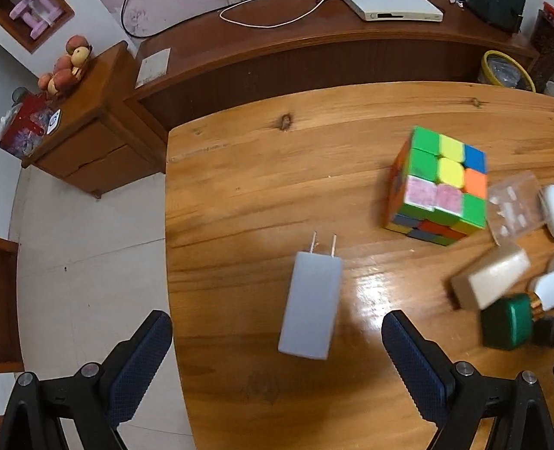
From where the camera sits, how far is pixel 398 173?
15.9 cm

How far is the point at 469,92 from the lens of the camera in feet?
0.65

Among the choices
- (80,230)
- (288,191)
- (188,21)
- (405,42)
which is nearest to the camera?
(288,191)

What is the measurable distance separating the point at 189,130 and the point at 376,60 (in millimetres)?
826

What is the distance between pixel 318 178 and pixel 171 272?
0.441ft

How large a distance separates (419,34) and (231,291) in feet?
3.08

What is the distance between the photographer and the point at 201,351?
175 millimetres

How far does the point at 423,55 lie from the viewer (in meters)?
0.70

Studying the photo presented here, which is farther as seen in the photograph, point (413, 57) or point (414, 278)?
point (413, 57)

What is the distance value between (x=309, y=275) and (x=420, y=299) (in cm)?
9.1

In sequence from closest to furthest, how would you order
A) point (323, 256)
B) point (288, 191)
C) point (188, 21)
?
point (323, 256) < point (288, 191) < point (188, 21)

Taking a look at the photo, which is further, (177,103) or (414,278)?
(177,103)

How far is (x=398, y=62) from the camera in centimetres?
75.3

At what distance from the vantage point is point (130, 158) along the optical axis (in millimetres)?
886

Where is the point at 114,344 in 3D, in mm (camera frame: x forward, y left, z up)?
(868, 675, -486)

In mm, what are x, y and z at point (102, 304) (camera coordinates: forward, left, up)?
(925, 749, -333)

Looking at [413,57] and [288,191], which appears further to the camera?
[413,57]

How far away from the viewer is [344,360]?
15.8 cm

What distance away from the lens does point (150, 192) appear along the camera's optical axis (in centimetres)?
102.2

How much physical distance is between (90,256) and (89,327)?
33.0 centimetres

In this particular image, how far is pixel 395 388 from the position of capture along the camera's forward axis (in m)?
0.14

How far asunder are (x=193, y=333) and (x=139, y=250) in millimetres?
917

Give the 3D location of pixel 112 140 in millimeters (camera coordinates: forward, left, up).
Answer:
(752, 560, 298)
